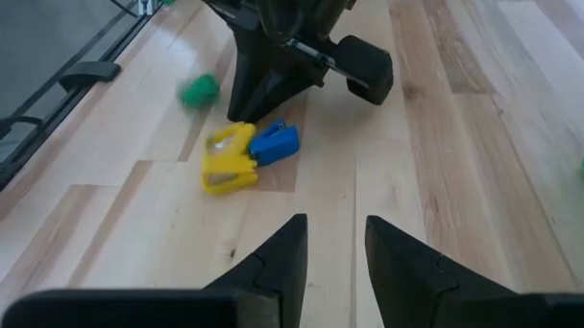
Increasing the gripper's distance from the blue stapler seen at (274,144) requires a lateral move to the right.
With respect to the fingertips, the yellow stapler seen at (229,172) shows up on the left side of the frame.
